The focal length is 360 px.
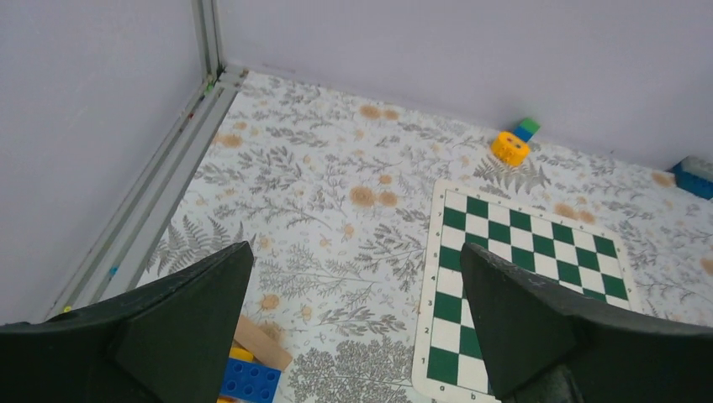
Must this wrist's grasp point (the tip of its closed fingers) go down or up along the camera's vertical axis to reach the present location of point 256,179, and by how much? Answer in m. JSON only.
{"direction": "up", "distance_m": 0.057}

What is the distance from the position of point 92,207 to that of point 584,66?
78.0 cm

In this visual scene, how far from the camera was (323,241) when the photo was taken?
0.49 metres

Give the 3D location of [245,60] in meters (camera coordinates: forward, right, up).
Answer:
(0.687, -0.215, 0.278)

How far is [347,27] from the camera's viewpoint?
0.61m

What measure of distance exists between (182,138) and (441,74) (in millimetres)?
460

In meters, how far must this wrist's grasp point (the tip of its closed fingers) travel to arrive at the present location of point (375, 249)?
0.35

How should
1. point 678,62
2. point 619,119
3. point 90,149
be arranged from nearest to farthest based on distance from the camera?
point 90,149 < point 678,62 < point 619,119

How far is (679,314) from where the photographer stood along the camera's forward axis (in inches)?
21.15

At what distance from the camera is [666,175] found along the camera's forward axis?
74.5 centimetres

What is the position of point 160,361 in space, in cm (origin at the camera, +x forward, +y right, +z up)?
(8.3, -4.6, -3.6)

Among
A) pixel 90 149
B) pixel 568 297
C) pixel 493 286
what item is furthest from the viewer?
pixel 90 149

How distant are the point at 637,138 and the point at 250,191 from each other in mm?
747

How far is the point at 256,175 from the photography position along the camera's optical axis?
0.54 meters

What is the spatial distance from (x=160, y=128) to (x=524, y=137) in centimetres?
63.8

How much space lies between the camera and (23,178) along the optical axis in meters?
0.34

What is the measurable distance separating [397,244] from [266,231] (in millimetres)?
182

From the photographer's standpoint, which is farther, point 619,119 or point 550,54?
point 619,119

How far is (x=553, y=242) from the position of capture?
573 mm

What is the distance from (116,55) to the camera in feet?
1.41

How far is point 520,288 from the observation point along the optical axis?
0.313 ft

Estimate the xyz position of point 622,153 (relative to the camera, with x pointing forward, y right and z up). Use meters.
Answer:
(0.747, 0.552, 0.109)

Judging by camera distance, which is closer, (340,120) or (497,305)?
(497,305)

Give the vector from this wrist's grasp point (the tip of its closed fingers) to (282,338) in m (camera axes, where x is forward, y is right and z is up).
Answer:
(0.258, -0.084, -0.132)

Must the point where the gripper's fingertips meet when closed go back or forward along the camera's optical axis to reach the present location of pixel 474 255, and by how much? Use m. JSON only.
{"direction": "back", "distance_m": 0.019}
